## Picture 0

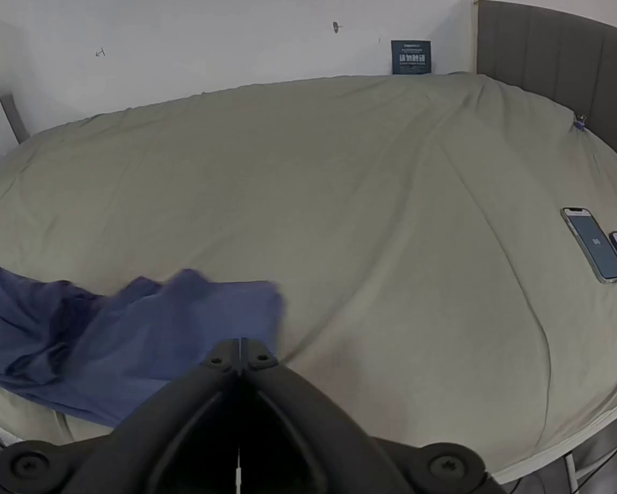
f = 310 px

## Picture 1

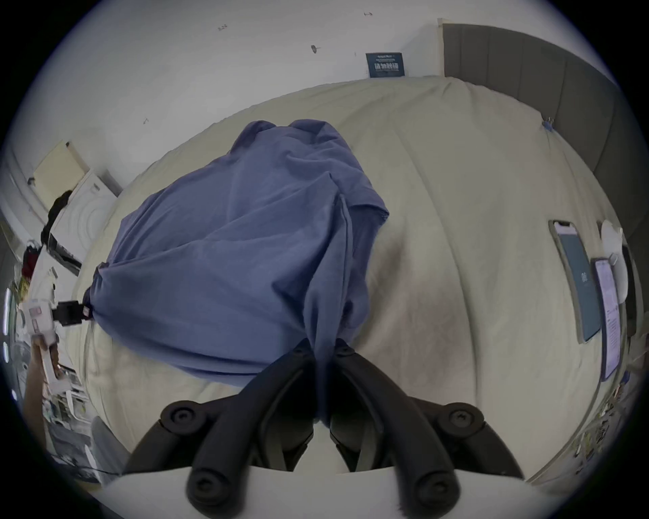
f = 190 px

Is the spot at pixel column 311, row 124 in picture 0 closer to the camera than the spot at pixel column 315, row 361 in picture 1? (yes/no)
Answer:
no
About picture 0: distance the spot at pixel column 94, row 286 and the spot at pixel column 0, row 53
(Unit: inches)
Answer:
63 in
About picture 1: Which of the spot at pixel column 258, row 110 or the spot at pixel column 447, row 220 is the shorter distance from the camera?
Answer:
the spot at pixel column 447, row 220
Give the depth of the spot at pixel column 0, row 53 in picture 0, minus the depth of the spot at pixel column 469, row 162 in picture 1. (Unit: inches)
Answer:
22 in
